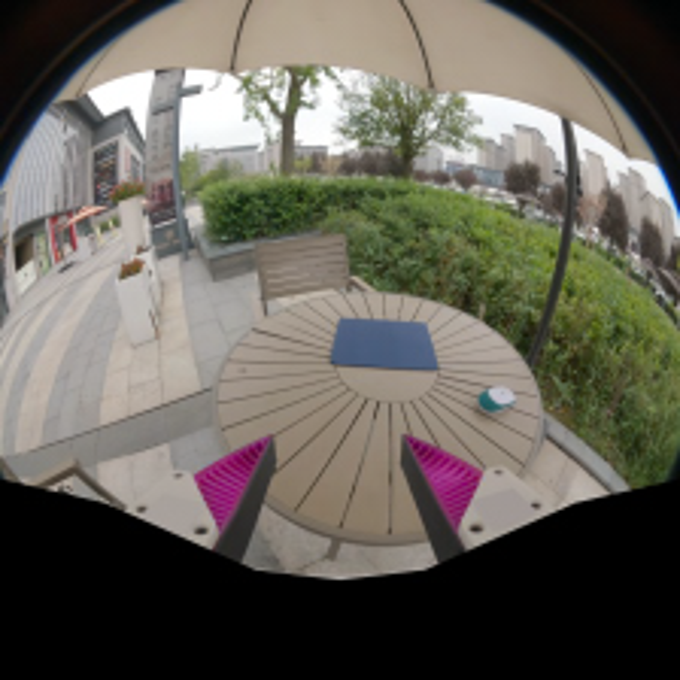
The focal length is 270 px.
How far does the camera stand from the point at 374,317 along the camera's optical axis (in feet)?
2.63

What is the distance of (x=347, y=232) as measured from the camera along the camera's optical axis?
279.8cm

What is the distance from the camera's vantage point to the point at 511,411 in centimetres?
47.5

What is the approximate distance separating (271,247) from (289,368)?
0.85 metres

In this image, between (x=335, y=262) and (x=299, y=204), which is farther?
(x=299, y=204)

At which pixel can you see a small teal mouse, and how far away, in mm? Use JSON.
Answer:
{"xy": [496, 399], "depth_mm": 465}

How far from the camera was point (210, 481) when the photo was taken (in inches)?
3.81

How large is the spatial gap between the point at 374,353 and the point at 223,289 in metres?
2.74

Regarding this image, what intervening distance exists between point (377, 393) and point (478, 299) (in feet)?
5.62

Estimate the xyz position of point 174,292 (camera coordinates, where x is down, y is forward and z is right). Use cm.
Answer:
(-58.2, 285.2, -209.5)

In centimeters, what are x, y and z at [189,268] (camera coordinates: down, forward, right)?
(-111.6, 362.6, -238.8)

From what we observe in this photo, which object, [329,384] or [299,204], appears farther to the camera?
[299,204]

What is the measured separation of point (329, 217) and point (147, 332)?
2443 mm

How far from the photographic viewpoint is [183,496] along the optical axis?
77 millimetres

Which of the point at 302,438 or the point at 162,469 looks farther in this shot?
the point at 162,469

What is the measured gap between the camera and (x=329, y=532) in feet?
0.98

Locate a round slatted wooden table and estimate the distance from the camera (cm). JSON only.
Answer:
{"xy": [350, 426], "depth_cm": 47.0}

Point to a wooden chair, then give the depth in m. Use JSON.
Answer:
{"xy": [302, 268], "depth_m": 1.300}

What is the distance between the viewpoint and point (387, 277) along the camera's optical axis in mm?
2611

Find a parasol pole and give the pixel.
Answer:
[566, 229]

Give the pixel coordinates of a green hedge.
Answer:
[456, 229]

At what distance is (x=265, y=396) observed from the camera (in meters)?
0.52

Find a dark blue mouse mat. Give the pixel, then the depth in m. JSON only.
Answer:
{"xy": [384, 347], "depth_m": 0.668}
